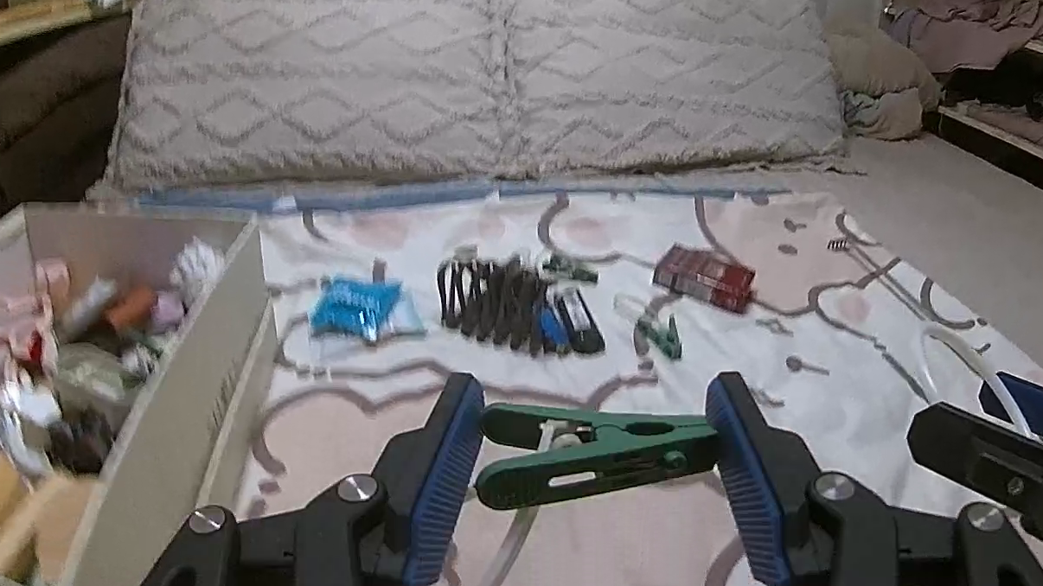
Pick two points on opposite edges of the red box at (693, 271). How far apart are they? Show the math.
Physical size ≈ 9.2 cm
Edge pixels: (659, 260), (753, 292)
Size in pixels = √((753 − 659)² + (292 − 260)²) = 99 px
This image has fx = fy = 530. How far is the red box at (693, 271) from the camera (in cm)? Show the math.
Depth = focal length × physical size / size in pixels = 530 × 9.2 / 99 = 49.3 cm
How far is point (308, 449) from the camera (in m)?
0.285
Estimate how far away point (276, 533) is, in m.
0.066
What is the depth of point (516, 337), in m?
0.405
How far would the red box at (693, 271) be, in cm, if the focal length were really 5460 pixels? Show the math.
Depth = focal length × physical size / size in pixels = 5460 × 9.2 / 99 = 507.4 cm
